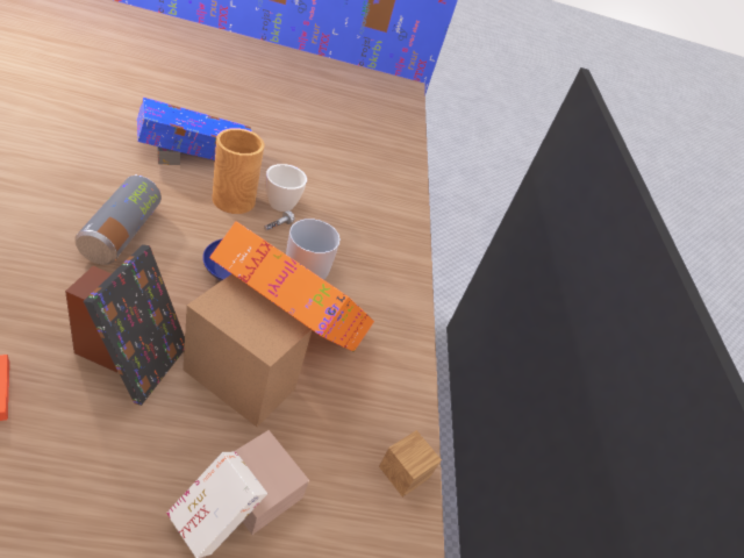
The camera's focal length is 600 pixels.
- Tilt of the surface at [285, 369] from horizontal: 90 degrees
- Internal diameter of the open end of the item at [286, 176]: 0.055 m
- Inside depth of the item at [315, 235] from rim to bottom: 0.056 m
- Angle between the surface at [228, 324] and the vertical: 90 degrees
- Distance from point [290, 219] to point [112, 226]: 0.250 m
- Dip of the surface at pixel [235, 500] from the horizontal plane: 44 degrees
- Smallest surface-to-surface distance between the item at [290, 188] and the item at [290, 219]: 0.010 m
